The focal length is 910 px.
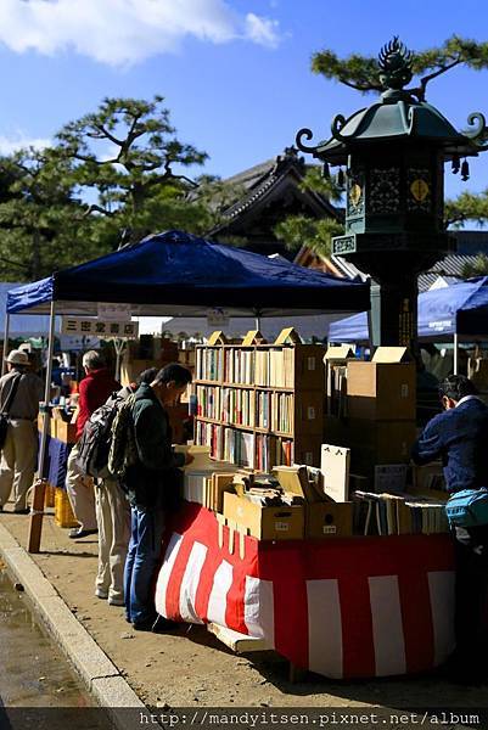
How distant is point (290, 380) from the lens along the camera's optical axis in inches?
238

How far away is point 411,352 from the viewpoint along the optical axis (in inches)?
345

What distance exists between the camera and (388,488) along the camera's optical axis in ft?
19.4

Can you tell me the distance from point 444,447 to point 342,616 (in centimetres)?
109

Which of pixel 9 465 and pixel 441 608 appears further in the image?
pixel 9 465

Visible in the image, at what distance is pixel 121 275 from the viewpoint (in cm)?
823

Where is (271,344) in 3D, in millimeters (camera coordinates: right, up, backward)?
(200, 143, -6477)

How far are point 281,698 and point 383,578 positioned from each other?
838 mm

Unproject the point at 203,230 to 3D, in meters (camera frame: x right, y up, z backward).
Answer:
(-1.23, 4.13, -27.91)

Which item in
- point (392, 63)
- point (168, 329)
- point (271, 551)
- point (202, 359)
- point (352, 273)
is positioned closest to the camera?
point (271, 551)

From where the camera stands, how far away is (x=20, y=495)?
1011 centimetres

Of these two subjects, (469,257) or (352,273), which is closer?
(352,273)

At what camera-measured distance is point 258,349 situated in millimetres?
6621

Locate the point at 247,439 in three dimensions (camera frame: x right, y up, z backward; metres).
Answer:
(0.03, -0.56, -6.77)

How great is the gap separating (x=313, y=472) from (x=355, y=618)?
912 mm

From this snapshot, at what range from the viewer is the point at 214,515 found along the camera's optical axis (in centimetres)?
541

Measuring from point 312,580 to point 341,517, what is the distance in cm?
37

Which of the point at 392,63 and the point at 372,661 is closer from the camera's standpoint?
the point at 372,661

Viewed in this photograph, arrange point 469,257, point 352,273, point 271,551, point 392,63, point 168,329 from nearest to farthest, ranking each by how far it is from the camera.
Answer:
1. point 271,551
2. point 392,63
3. point 168,329
4. point 352,273
5. point 469,257

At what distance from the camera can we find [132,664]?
5.20 metres

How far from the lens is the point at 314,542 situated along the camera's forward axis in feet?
15.8

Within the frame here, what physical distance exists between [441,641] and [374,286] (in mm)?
4578

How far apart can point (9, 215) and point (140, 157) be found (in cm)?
501
